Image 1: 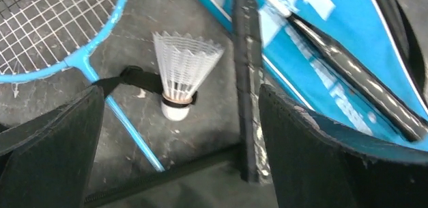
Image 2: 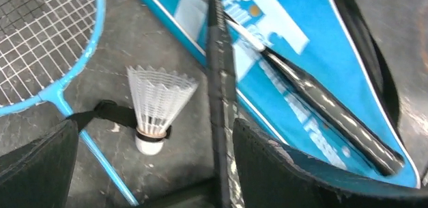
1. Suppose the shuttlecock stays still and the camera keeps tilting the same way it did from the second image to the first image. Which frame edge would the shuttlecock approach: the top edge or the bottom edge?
the top edge
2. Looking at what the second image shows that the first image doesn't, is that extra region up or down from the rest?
up
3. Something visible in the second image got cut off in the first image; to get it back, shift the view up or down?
up
